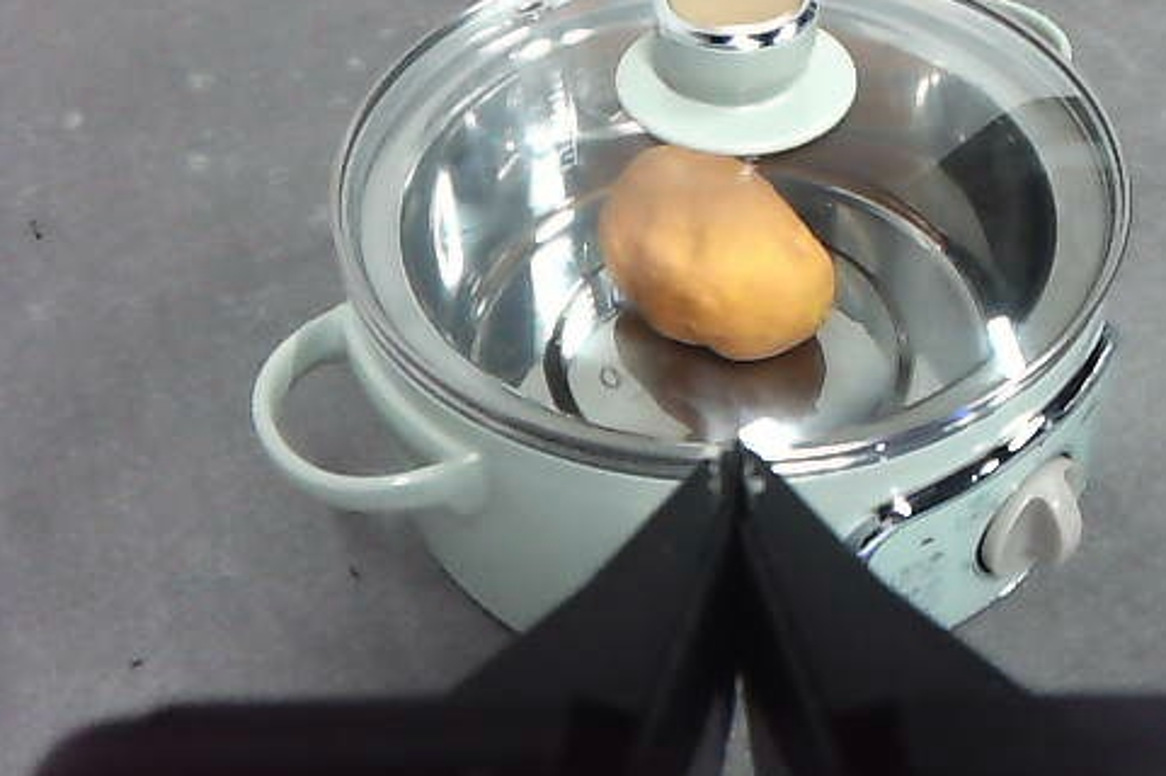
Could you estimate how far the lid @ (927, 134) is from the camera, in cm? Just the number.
41.6

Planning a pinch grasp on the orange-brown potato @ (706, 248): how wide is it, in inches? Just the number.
3.5

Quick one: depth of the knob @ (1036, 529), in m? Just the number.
0.314

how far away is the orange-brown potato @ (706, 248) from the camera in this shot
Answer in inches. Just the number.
14.7

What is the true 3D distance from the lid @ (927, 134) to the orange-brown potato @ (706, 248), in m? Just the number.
0.103

